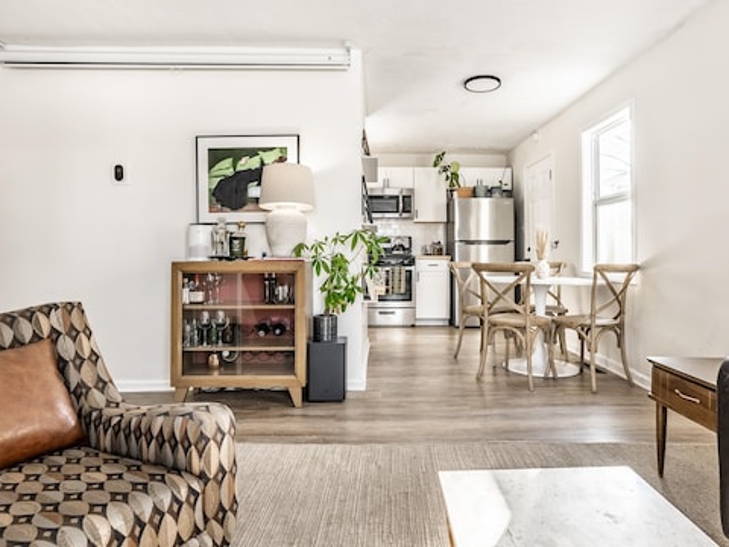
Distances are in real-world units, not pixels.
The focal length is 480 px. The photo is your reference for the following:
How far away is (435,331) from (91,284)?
4163 millimetres

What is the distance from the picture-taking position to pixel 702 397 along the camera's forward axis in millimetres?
1779

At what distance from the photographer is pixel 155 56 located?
11.5 ft

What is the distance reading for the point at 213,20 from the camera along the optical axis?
316cm

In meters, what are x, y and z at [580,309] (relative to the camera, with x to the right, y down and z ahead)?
(2.11, 0.35, 4.71)

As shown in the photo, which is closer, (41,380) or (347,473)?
(41,380)

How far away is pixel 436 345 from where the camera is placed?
17.7 feet

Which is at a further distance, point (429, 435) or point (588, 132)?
point (588, 132)

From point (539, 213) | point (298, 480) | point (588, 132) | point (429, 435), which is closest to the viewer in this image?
point (298, 480)

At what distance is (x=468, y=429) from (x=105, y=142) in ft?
10.7

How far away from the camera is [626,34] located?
3383mm

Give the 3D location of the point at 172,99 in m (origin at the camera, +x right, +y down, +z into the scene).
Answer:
(-1.43, -1.30, 3.63)

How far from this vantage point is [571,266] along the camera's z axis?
501 centimetres

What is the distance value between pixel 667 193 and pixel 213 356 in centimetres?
340

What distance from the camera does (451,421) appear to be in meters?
2.90

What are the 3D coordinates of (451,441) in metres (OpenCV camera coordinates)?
(0.47, 0.90, 2.59)

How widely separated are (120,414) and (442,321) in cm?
589

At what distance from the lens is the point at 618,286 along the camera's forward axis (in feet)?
13.2

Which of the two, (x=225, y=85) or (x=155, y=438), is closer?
(x=155, y=438)

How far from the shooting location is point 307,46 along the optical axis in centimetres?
352

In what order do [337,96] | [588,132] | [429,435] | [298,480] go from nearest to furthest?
1. [298,480]
2. [429,435]
3. [337,96]
4. [588,132]

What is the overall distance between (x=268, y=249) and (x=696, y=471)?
9.40ft

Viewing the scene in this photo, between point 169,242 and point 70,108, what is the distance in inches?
48.0
